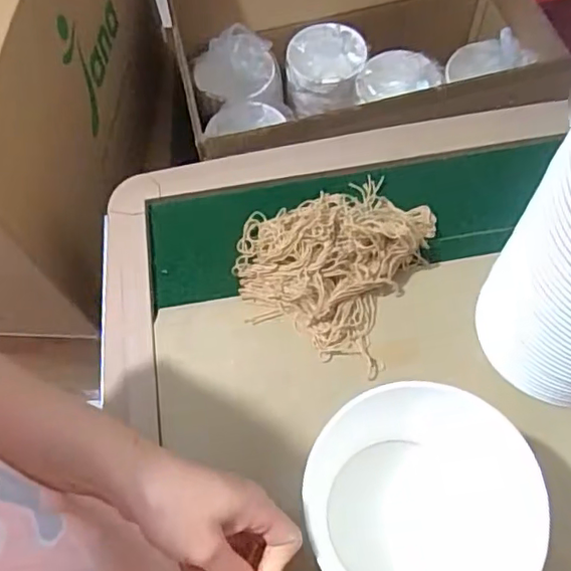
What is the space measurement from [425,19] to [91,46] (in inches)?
30.91

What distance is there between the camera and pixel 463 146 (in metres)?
0.706

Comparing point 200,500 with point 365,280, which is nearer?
point 200,500

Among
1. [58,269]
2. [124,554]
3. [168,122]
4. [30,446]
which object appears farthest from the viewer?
[168,122]

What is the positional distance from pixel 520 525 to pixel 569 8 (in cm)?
199.3

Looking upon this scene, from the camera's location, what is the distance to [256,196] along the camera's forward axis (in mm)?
693

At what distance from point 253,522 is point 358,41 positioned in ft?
3.608

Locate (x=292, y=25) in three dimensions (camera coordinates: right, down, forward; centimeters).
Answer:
(1.4, -55.7, 126.6)

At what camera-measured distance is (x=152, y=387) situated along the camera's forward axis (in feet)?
1.940

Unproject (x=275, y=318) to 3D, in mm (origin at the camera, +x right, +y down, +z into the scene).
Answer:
(-10, 34, 616)

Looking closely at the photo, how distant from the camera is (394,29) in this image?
1330 millimetres

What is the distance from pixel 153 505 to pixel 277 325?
0.306 meters

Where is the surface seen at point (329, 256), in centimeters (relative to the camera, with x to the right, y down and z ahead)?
(4.4, -2.9, 59.3)

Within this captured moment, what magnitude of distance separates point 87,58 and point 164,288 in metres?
0.413

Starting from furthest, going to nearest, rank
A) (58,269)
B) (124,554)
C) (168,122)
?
(168,122) → (58,269) → (124,554)

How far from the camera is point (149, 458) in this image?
33.6cm

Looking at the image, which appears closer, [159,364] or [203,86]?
[159,364]

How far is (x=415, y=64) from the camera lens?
1.158m

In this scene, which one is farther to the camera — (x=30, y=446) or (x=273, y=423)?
(x=273, y=423)

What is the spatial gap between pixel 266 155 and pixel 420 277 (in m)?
0.241

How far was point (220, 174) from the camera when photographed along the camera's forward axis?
0.703 metres

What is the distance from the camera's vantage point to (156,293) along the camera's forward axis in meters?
0.646

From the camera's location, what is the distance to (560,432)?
55.2 cm
